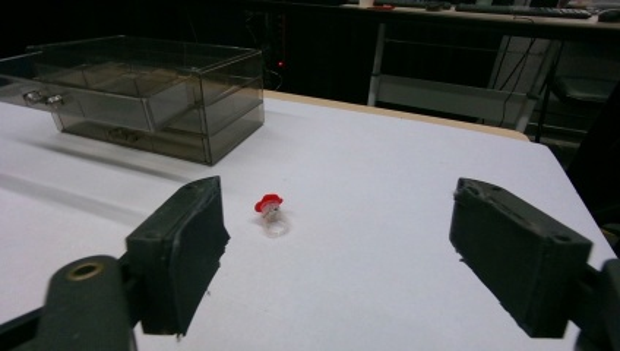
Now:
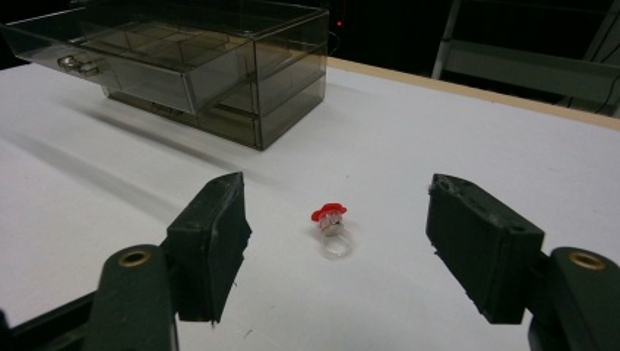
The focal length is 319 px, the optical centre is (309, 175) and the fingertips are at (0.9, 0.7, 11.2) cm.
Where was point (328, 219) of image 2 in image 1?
[268, 207]
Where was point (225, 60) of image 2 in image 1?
[176, 91]
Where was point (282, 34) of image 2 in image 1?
[223, 69]
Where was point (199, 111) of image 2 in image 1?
[157, 131]
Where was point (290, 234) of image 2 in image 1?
[239, 224]
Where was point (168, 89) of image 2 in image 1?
[129, 115]
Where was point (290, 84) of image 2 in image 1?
[233, 110]
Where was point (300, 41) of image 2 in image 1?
[239, 76]
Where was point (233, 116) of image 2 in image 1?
[184, 139]
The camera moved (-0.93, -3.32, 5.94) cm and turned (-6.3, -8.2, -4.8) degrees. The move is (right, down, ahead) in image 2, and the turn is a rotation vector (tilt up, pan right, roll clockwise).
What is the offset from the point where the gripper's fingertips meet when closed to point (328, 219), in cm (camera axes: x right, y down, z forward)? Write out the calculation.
In image 1: (268, 207)
Lens distortion: small
Without the rotation = (268, 207) rotated by (6.3, 8.2, 4.8) degrees = (313, 170)
Disparity in y = 170 - 219 = -49 px
Pixels from centre = 170 - 175 = -5 px
Depth = (focal length · move down - pixels from centre · move ahead) / disparity = (319 · (-3.32) - (-5) · 5.94) / (-49) = (-1059.08 - (-29.7)) / (-49) = -1029.38 / (-49) = 21.0 cm
Right of the camera = (x - centre x) · depth / focal length = (328 - 309) · 21.0 / 319 = 1.3 cm
Down from the camera = (y - centre y) · depth / focal length = (219 - 175) · 21.0 / 319 = 2.9 cm
From the fingertips = (right, down, depth) - fingertips = (1.3, 2.9, 21.0) - (0.9, 0.7, 11.2) = (0.4, 2.2, 9.8) cm
Between the fingers? no
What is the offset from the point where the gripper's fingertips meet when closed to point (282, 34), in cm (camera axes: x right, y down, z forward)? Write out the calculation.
In image 1: (223, 69)
Lens distortion: small
Without the rotation = (223, 69) rotated by (6.3, 8.2, 4.8) degrees = (278, 27)
Disparity in y = 27 - 34 = -7 px, too small to triangulate
Estimated depth ≈ 27.0 cm
Right of the camera = (x - centre x) · depth / focal length = (282 - 309) · 27.0 / 319 = -2.3 cm
Down from the camera = (y - centre y) · depth / focal length = (34 - 175) · 27.0 / 319 = -11.9 cm
From the fingertips = (right, down, depth) - fingertips = (-2.3, -11.9, 27.0) - (0.9, 0.7, 11.2) = (-3.2, -12.6, 15.8) cm
Between the fingers? no
